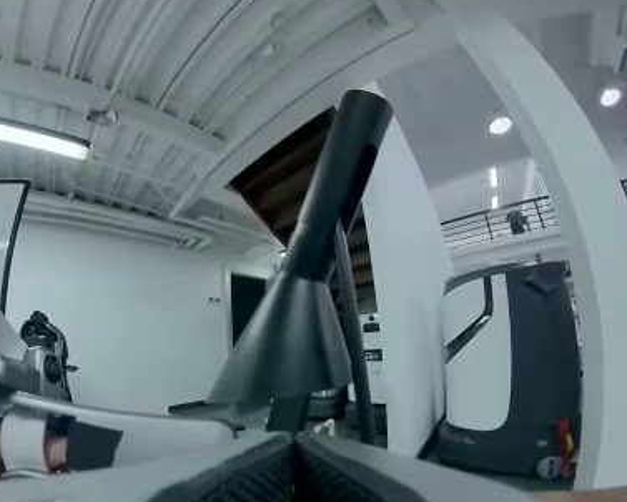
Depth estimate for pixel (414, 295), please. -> 152.6 cm.
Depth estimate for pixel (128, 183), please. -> 250.4 cm.
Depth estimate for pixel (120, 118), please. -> 158.4 cm.
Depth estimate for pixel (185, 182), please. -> 270.2 cm.
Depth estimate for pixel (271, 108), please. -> 180.9 cm.
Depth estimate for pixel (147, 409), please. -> 234.5 cm.
